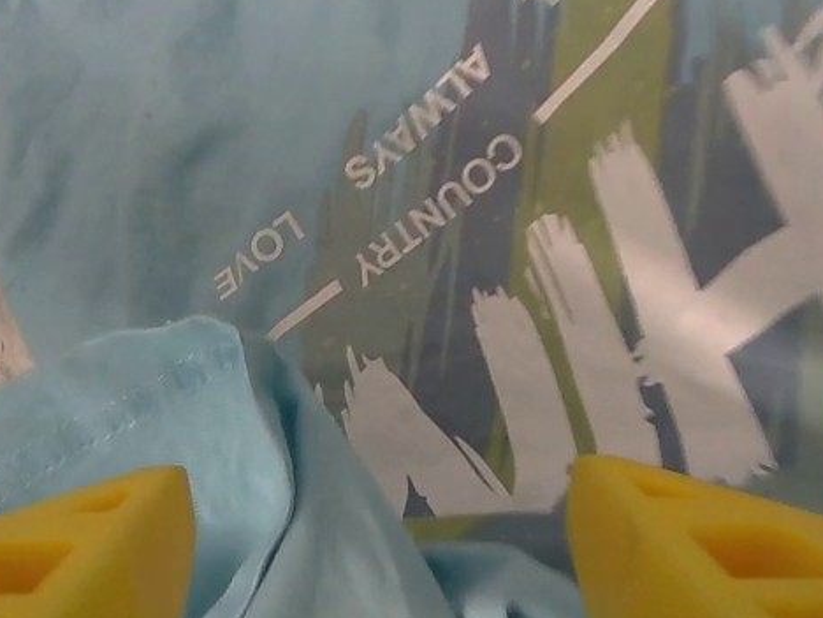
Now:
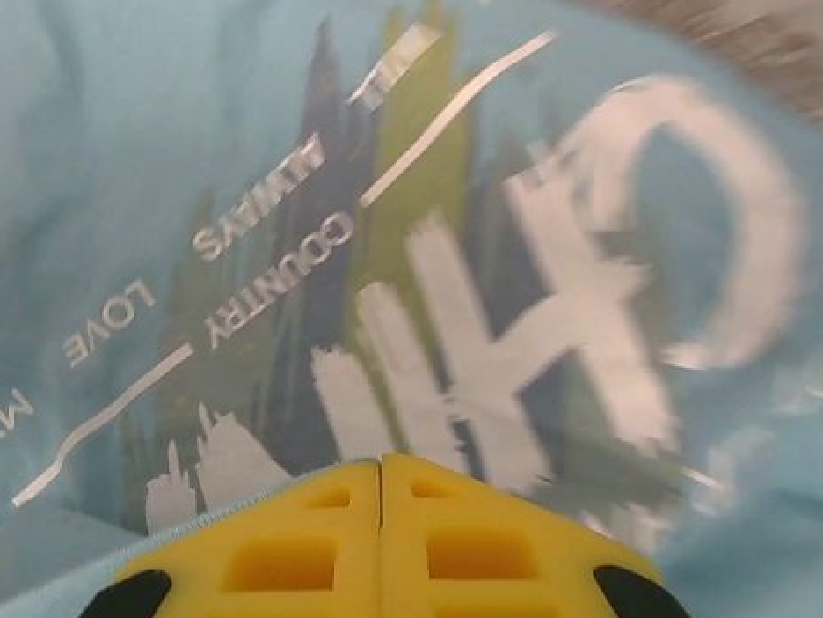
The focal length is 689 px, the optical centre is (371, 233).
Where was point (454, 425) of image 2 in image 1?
[643, 389]
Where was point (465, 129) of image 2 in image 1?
[667, 20]
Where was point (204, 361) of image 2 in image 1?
[354, 300]
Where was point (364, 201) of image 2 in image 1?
[539, 117]
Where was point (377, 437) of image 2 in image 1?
[546, 396]
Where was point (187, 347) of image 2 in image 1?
[336, 284]
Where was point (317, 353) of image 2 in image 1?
[478, 295]
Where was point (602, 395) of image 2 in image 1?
out of view
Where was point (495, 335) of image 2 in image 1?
[699, 279]
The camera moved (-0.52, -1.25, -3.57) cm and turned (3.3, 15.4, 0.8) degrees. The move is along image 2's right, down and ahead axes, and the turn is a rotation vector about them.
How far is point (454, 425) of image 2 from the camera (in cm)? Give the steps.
Same point in image 1: (643, 389)
Lens distortion: small
With the camera's turn undone = (643, 389) rotated by (-3.3, -15.4, -0.8) degrees = (450, 417)
Disparity in y = 417 - 425 = -8 px, too small to triangulate
Depth: about 24.7 cm
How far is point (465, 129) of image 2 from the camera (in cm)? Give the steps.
Same point in image 1: (667, 20)
Lens distortion: small
With the camera's turn undone = (667, 20) rotated by (-3.3, -15.4, -0.8) degrees = (461, 74)
Disparity in y = 74 - 129 = -55 px
Pixels from centre = 74 - 233 = -159 px
Depth = (focal length * move down - pixels from centre * move ahead) / disparity = (689 * (-1.25) - (-159) * (-3.57)) / (-55) = (-861.25 - 567.63) / (-55) = -1428.88 / (-55) = 26.0 cm
